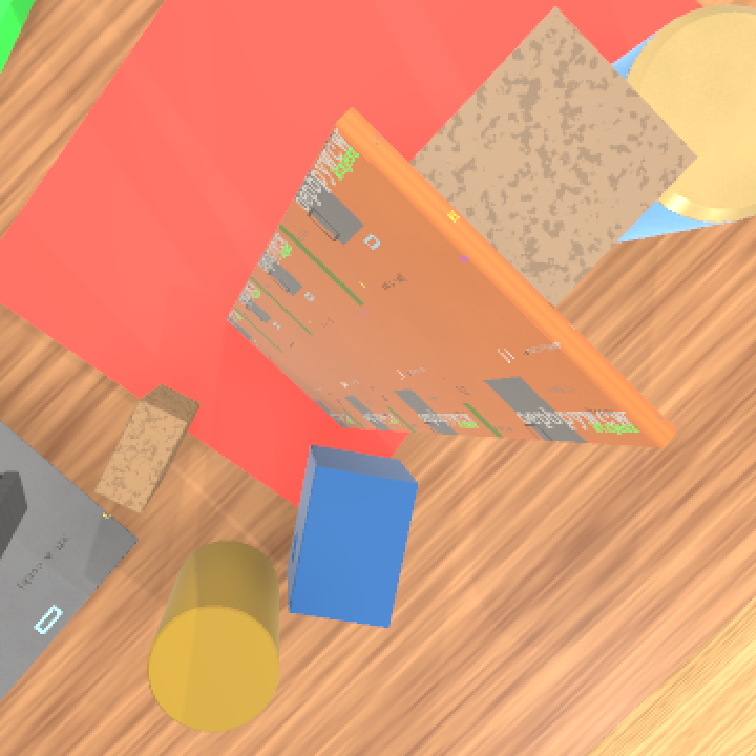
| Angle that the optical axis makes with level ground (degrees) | 80 |
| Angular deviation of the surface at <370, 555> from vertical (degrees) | 90 |
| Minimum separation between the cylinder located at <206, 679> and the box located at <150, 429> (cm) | 4.0 |
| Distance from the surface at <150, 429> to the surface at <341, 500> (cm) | 8.8 |
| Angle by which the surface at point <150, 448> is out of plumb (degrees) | 90 |
